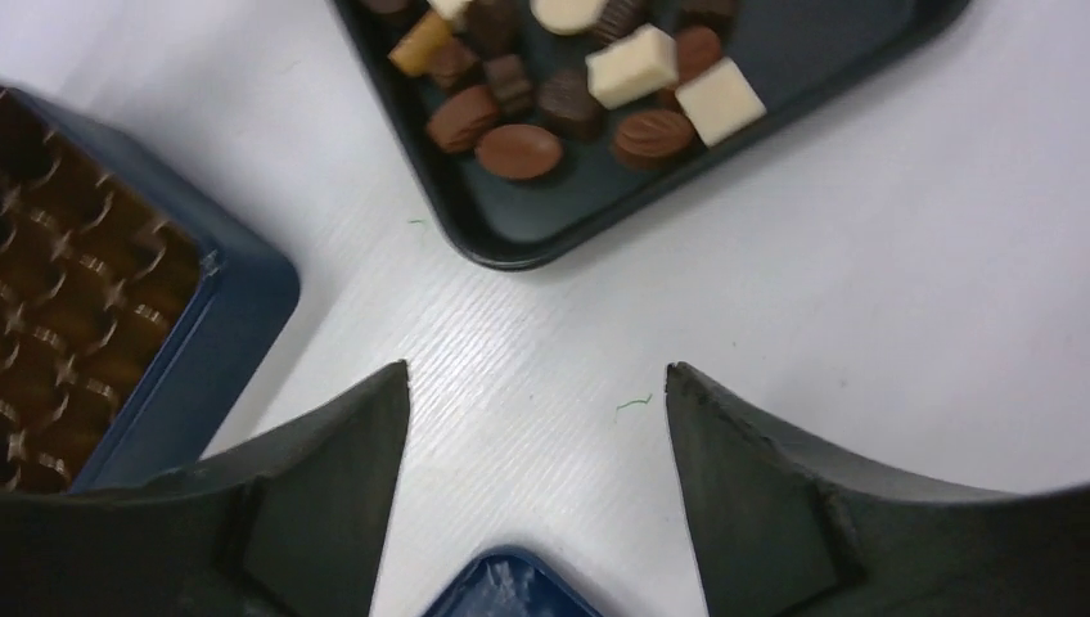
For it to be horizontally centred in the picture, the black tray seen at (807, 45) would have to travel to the left.
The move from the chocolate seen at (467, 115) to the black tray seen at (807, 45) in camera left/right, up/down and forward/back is 15 cm to the right, 3 cm up and 1 cm back.
